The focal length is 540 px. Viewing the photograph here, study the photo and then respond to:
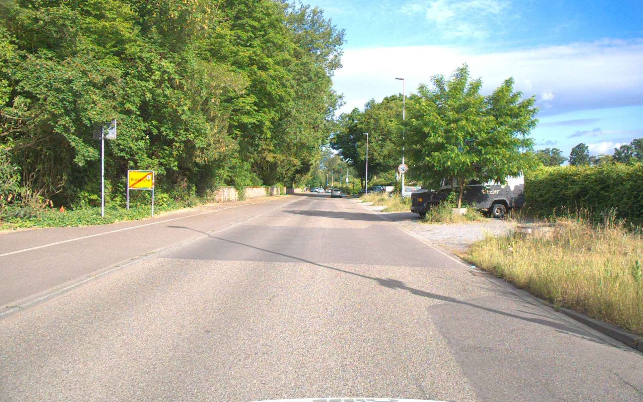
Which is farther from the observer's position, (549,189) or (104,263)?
(549,189)

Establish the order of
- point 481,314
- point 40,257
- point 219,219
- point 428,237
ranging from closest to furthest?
point 481,314 < point 40,257 < point 428,237 < point 219,219

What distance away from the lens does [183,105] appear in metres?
22.1

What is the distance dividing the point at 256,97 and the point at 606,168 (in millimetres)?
24129

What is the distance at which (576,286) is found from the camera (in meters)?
7.23

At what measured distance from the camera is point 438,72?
22913mm

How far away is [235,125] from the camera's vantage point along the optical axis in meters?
42.0

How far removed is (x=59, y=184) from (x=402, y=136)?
13857 millimetres

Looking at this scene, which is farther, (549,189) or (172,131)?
(549,189)

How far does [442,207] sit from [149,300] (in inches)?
713

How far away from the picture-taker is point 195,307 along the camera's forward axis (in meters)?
6.69

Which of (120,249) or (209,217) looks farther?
(209,217)

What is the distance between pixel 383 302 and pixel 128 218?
1407 centimetres

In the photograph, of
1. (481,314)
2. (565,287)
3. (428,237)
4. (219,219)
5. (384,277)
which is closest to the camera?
(481,314)

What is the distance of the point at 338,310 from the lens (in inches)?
261

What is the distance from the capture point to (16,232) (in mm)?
13515

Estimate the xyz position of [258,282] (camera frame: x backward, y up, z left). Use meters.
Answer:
(-8.39, -1.25, 1.06)

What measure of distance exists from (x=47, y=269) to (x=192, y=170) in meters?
23.7

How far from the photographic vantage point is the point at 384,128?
73436 mm

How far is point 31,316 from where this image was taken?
240 inches

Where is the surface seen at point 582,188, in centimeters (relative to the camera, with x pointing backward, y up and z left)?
(-2158, 34, -1022)

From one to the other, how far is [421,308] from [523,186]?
65.4ft

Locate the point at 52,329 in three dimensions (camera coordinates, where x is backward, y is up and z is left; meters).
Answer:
(-5.54, -1.29, 2.81)
